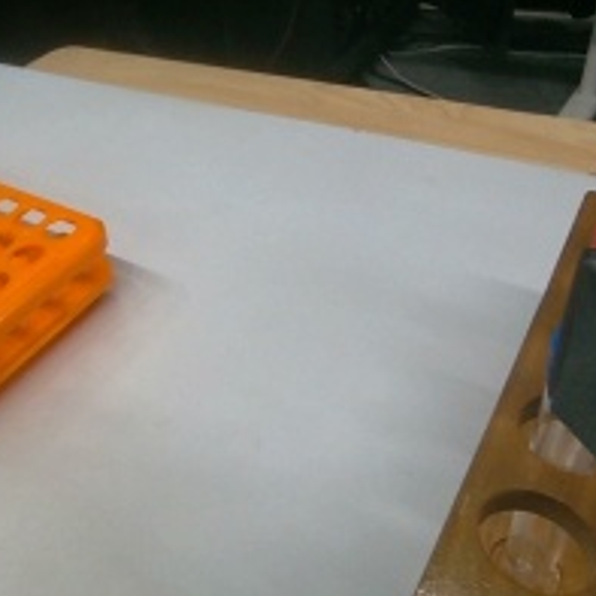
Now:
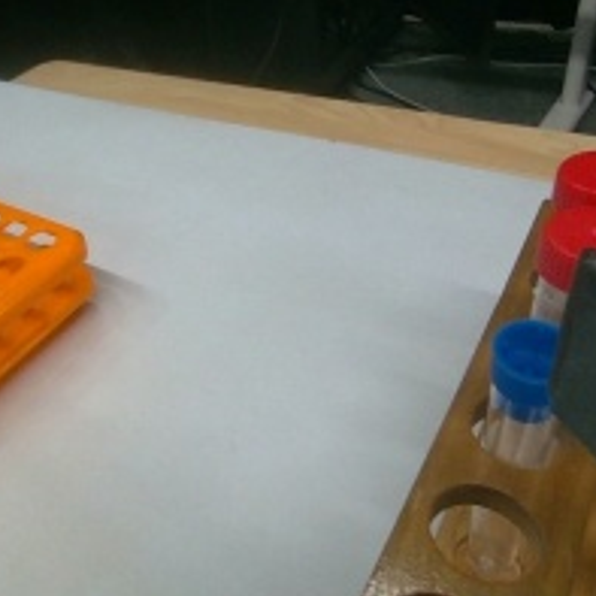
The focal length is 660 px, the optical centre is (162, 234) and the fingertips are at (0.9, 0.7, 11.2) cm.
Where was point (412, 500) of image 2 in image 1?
[459, 506]
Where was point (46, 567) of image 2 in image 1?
[66, 563]
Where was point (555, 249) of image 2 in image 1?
out of view
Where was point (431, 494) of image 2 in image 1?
[478, 499]
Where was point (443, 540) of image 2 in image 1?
[486, 544]
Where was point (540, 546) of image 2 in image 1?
out of view
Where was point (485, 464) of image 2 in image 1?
[535, 468]
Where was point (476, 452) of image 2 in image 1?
[525, 455]
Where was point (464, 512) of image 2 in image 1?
[506, 517]
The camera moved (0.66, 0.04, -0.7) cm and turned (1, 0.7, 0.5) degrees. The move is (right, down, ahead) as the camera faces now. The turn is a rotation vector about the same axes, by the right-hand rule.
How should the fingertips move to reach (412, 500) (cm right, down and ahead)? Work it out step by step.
In image 1: (459, 506)
Lens distortion: small
Without the rotation = (459, 506) rotated by (-1, -0.7, -0.5) degrees = (454, 515)
Disparity in x = 454 - 412 = 42 px
Pixels from centre = 454 - 162 = 292 px
Depth = (focal length × move right - pixels from centre × move ahead) / disparity = (660 × 0.66 - 292 × (-0.7)) / 42 = (435.6 - (-204.4)) / 42 = 640 / 42 = 15.2 cm
Right of the camera = (x - centre x) × depth / focal length = (412 - 162) × 15.2 / 660 = 5.8 cm
Down from the camera = (y - centre y) × depth / focal length = (500 - 234) × 15.2 / 660 = 6.1 cm
From the fingertips = (right, down, depth) - fingertips = (5.8, 6.1, 15.2) - (0.9, 0.7, 11.2) = (4.9, 5.4, 4.0) cm
Between the fingers? no
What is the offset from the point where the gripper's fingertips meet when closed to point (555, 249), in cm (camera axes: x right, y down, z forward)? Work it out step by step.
In image 1: out of view, so can't triangulate
Estimated depth ≈ 14.9 cm
Right of the camera = (x - centre x) × depth / focal length = (555 - 162) × 14.9 / 660 = 8.9 cm
Down from the camera = (y - centre y) × depth / focal length = (249 - 234) × 14.9 / 660 = 0.3 cm
From the fingertips = (right, down, depth) - fingertips = (8.9, 0.3, 14.9) - (0.9, 0.7, 11.2) = (8.0, -0.4, 3.7) cm
Between the fingers? no
